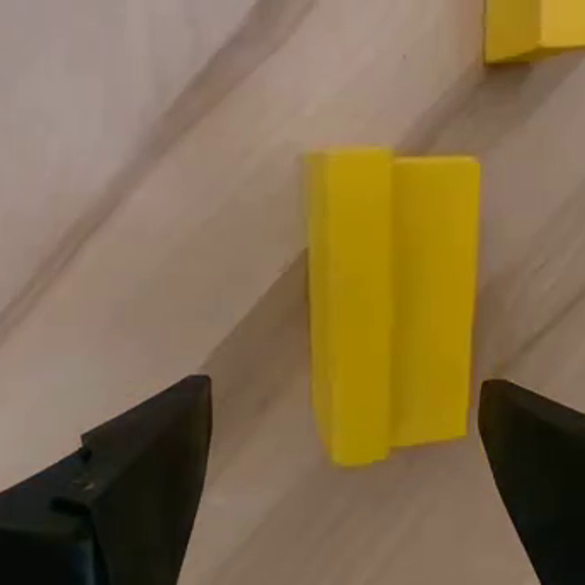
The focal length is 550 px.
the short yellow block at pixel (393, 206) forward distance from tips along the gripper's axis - 0.029m
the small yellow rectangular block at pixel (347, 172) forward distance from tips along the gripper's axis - 0.024m
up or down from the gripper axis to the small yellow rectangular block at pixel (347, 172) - Up
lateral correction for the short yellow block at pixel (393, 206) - Right
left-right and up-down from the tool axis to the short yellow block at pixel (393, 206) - 0.012m to the right, 0.035m up
